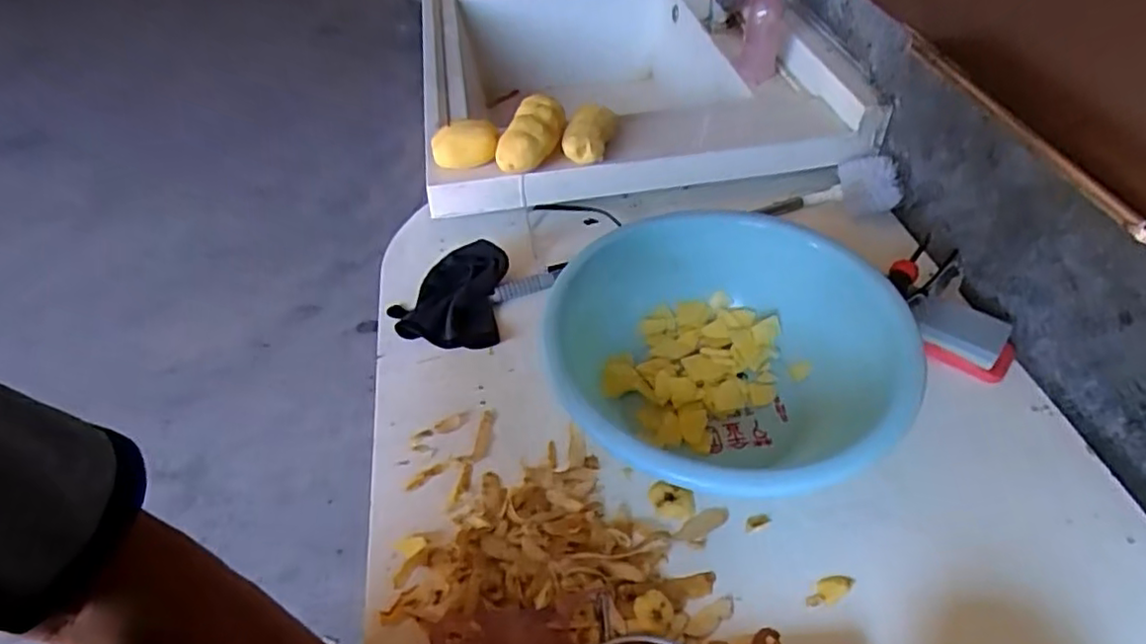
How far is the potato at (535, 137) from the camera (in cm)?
83.8
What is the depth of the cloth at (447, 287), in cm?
78.4
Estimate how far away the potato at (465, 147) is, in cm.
84.2
